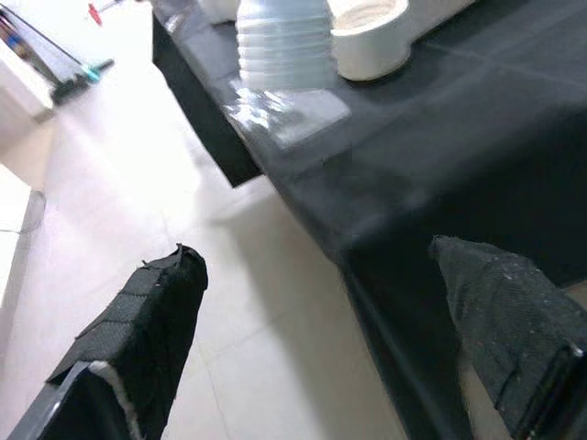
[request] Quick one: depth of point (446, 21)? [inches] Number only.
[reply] 11.4
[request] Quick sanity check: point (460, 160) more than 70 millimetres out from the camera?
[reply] yes
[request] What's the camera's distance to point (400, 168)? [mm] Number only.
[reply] 199
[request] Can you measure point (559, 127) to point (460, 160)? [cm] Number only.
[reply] 5.0
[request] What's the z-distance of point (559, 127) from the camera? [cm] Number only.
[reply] 18.4
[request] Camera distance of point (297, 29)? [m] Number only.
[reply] 0.166
